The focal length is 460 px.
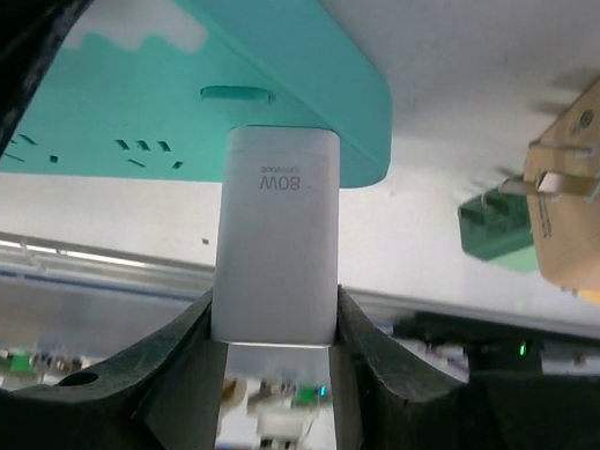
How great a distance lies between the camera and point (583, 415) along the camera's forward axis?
32mm

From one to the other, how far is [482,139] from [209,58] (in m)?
0.121

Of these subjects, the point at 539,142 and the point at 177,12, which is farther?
the point at 539,142

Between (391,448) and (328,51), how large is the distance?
3.95 inches

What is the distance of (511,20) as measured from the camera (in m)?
0.129

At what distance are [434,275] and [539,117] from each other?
0.163 metres

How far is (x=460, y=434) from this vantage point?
36 millimetres

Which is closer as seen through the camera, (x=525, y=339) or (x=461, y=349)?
(x=525, y=339)

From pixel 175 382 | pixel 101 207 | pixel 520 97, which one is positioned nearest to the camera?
pixel 175 382

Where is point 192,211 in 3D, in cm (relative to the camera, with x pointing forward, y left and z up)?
(24.8, 5.9, 0.7)

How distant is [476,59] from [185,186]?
143mm

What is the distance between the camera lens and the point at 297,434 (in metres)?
1.075

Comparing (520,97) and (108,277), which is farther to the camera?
(108,277)

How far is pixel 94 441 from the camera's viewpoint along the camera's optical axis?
0.052 m

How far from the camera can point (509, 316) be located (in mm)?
379

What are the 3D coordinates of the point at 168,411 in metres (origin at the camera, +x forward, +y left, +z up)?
(0.078, 0.023, -0.032)

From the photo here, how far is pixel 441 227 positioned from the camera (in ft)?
0.801

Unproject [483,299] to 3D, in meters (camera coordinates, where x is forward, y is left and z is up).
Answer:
(0.344, -0.139, -0.056)

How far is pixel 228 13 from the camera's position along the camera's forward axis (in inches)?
3.53

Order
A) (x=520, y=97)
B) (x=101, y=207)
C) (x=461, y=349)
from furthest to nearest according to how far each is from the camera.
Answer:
(x=461, y=349)
(x=101, y=207)
(x=520, y=97)

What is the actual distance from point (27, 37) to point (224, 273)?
70mm

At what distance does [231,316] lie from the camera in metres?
0.116

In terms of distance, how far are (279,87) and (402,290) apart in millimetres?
263
